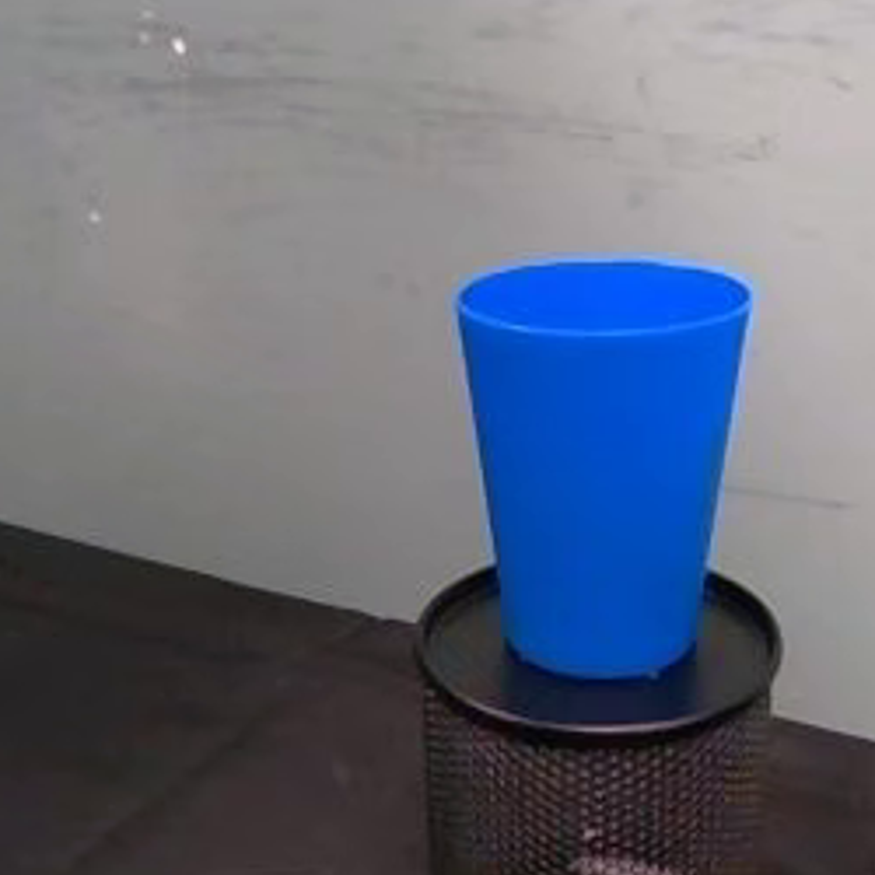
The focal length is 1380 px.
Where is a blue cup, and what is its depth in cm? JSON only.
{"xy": [607, 362], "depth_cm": 26.5}
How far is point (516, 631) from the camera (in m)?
0.309
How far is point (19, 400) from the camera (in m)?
1.024
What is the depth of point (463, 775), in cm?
29.9
